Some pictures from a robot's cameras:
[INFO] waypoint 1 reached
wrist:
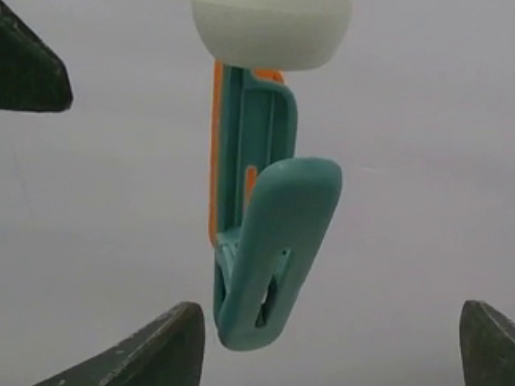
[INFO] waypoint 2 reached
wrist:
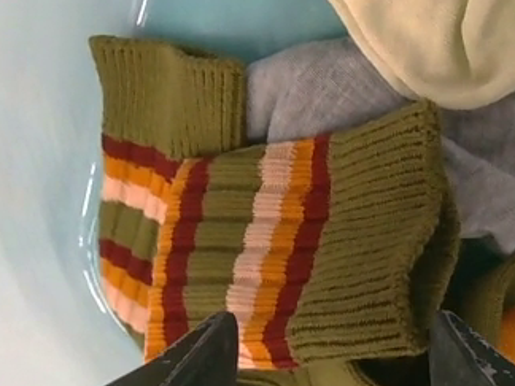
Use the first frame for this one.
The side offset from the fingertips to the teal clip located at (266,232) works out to 0.011 meters to the left.
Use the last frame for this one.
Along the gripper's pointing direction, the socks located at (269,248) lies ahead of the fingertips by 0.041 meters.
